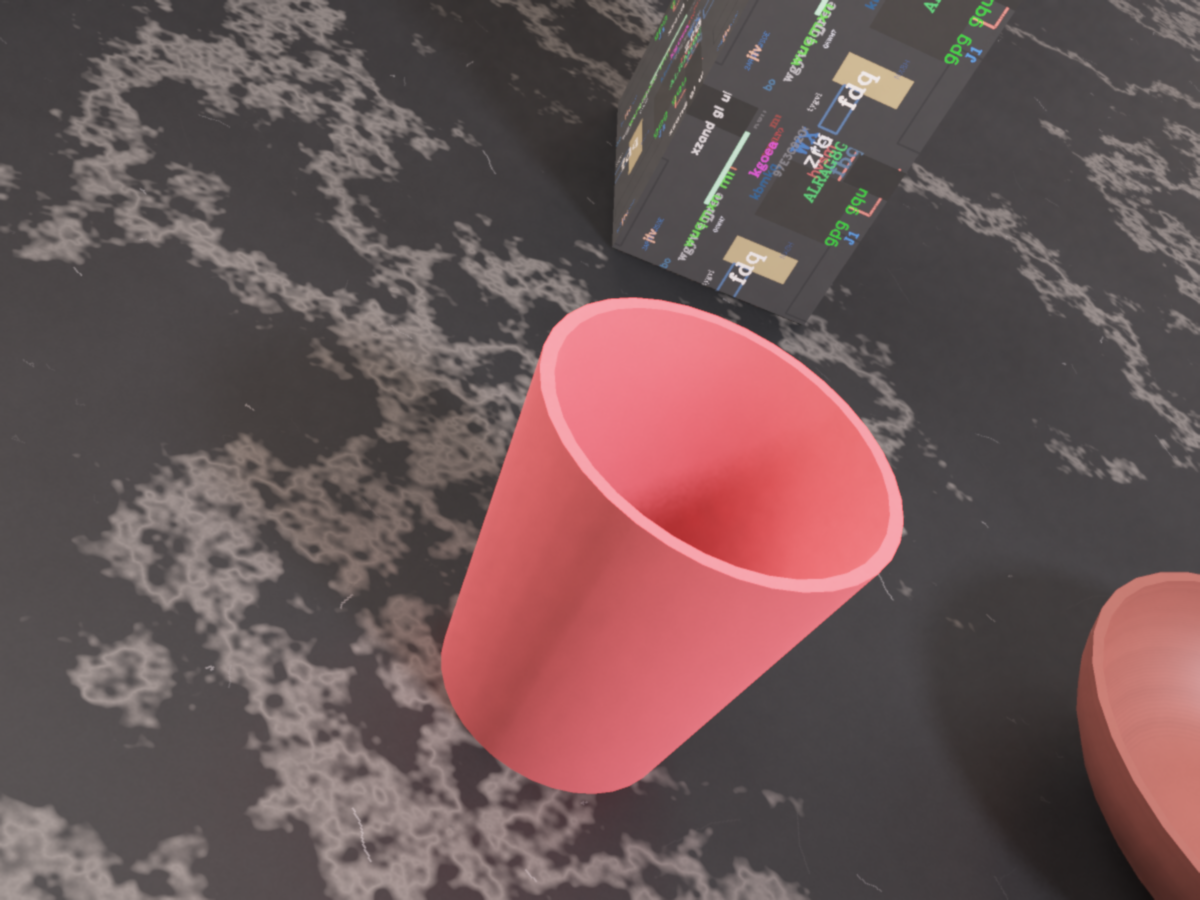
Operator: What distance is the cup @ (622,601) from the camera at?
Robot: 29.3 centimetres.
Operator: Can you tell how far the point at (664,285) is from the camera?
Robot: 50.4 centimetres.
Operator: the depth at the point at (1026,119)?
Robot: 75.0 centimetres.
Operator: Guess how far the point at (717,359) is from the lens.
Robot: 34.4 centimetres.
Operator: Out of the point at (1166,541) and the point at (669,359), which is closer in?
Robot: The point at (669,359).
